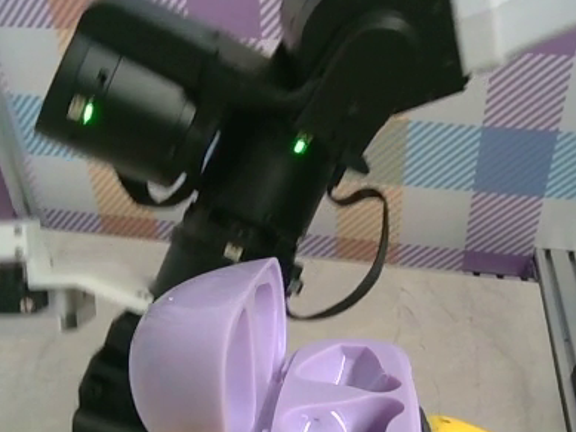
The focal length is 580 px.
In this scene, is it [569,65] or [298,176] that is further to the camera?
[569,65]

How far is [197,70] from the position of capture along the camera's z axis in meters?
0.234

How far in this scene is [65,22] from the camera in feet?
2.434

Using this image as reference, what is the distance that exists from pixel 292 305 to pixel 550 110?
370 mm

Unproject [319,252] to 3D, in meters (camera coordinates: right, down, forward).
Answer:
(0.045, 0.051, 0.819)

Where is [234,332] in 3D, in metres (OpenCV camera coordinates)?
(-0.006, 0.013, 0.068)

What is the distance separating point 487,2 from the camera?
22.2 centimetres

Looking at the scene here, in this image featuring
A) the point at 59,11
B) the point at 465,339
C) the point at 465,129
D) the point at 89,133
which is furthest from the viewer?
the point at 59,11

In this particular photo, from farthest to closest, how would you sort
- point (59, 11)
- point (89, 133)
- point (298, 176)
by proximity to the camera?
1. point (59, 11)
2. point (298, 176)
3. point (89, 133)

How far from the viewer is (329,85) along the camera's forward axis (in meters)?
0.221

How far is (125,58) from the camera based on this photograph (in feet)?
0.753

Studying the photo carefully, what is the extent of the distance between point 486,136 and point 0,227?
564 millimetres

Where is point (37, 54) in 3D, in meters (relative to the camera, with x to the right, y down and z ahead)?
(-0.316, -0.206, 0.773)

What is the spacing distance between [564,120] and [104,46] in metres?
0.573

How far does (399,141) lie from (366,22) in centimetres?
51.0

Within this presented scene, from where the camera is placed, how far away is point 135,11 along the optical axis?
0.225m

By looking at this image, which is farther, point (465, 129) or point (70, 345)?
point (465, 129)

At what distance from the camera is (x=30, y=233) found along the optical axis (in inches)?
10.16

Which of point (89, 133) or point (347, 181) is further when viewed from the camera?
point (347, 181)

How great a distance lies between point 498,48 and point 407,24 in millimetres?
42

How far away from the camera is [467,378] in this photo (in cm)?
55.1

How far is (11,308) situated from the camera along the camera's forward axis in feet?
0.842

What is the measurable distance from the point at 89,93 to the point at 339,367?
172mm
